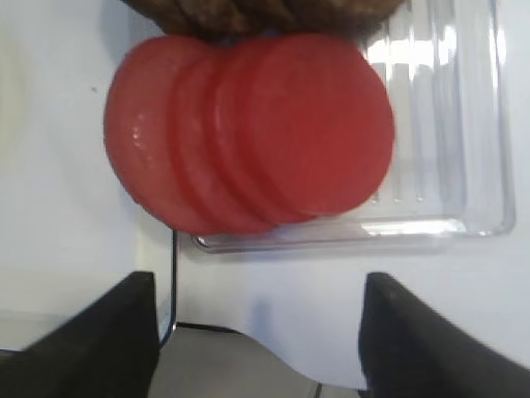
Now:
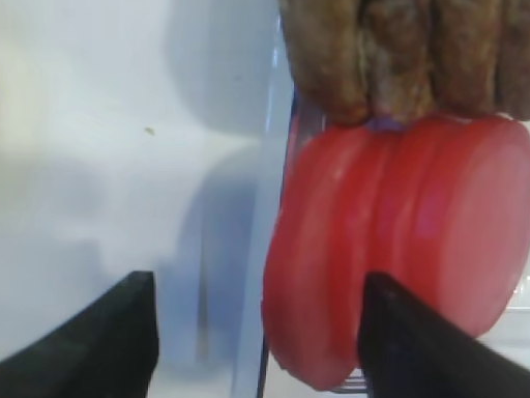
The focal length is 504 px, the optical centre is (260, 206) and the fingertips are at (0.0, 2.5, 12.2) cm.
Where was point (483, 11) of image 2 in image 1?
out of view
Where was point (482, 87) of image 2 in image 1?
out of view
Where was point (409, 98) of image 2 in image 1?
[199, 0]
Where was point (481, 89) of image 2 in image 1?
out of view
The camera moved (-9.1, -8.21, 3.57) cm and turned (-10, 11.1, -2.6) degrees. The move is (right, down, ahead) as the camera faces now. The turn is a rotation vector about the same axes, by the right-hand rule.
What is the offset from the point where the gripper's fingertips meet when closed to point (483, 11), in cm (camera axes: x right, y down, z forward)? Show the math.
In image 1: out of view, so can't triangulate
Depth ≈ 12.5 cm
Right of the camera = (x − centre x) × depth / focal length = (483 − 260) × 12.5 / 504 = 5.5 cm
Down from the camera = (y − centre y) × depth / focal length = (11 − 206) × 12.5 / 504 = -4.8 cm
Offset = (right, down, depth) − fingertips = (5.5, -4.8, 12.5) − (0.0, 2.5, 12.2) = (5.5, -7.3, 0.3) cm
Would closing now pinch that exact spot? no
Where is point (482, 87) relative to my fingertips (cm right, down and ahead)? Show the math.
In image 1: out of view, so can't triangulate
Depth ≈ 13.7 cm
Right of the camera = (x − centre x) × depth / focal length = (482 − 260) × 13.7 / 504 = 6.0 cm
Down from the camera = (y − centre y) × depth / focal length = (87 − 206) × 13.7 / 504 = -3.2 cm
Offset = (right, down, depth) − fingertips = (6.0, -3.2, 13.7) − (0.0, 2.5, 12.2) = (6.0, -5.7, 1.5) cm
Would closing now pinch that exact spot? no
